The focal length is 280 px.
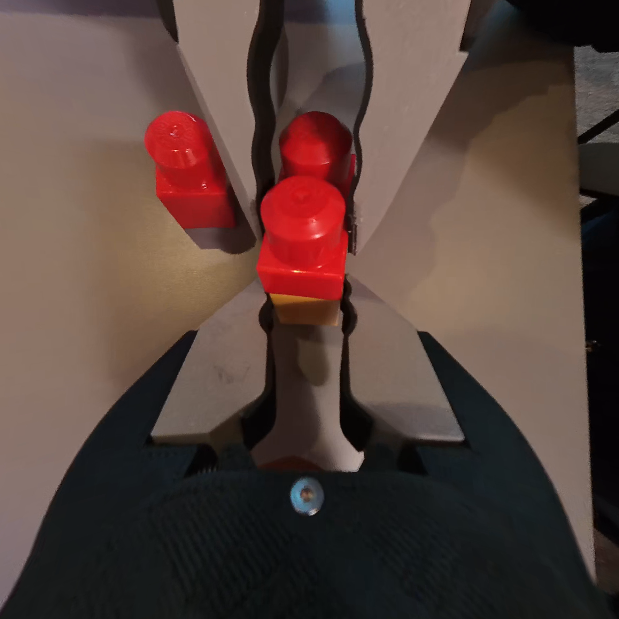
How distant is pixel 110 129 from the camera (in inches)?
6.47

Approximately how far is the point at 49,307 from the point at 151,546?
15.8 cm

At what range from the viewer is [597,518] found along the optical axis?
429 mm

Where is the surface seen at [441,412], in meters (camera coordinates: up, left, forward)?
(-0.025, -0.032, 0.069)

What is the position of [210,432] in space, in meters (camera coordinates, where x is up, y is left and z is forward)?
(-0.028, 0.022, 0.064)

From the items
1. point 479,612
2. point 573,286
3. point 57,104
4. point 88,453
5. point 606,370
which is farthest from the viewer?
point 606,370

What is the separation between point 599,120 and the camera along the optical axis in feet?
3.90

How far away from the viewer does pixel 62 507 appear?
2.08 inches

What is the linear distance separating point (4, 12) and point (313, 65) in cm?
19.1

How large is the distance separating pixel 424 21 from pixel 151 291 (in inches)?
6.24

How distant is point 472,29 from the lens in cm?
6.2

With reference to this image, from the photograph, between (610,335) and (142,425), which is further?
(610,335)

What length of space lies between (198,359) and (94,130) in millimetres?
174

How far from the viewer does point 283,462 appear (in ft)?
0.50

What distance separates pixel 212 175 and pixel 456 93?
193 millimetres

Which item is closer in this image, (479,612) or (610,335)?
(479,612)

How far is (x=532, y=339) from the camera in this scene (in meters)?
0.18

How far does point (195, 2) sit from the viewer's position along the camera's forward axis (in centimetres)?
6.9

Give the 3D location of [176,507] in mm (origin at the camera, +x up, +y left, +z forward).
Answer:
(-34, 23, 49)

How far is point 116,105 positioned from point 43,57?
52 millimetres

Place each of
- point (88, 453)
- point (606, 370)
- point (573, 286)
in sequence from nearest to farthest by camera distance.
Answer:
point (88, 453) < point (573, 286) < point (606, 370)

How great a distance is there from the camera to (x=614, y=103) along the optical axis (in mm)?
1213
